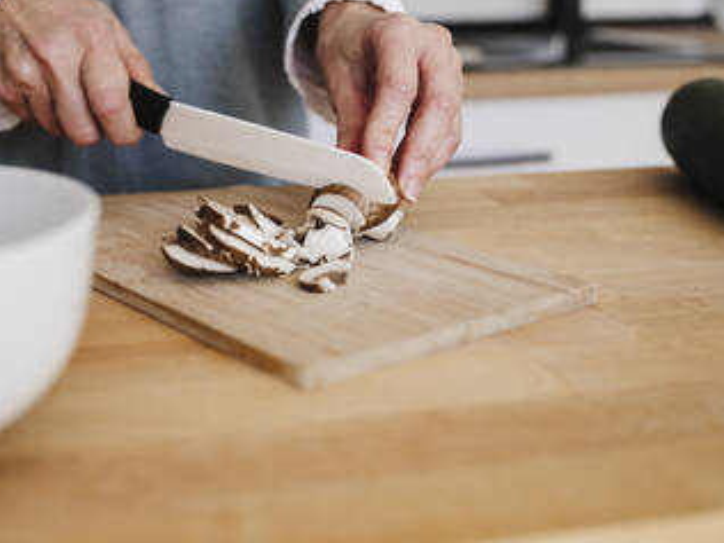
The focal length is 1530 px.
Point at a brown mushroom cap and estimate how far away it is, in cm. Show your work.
Pixel: (360, 202)
Edges: (317, 191), (390, 214)
Size in the image = sqrt((390 - 317)^2 + (214 - 191)^2) = 77 px
Physical size: about 4.6 cm
Distance = focal length * physical size / size in the image = 1530 * 4.6 / 77 = 91.4 cm
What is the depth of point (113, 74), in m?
0.960
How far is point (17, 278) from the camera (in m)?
0.623
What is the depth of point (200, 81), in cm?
127.2
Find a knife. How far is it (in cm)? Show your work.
Pixel: (255, 147)
Edges: (131, 106), (395, 191)
Size in the image = sqrt((395 - 131)^2 + (191 - 106)^2) = 277 px
Physical size: about 17.0 cm
Distance = focal length * physical size / size in the image = 1530 * 17.0 / 277 = 93.9 cm
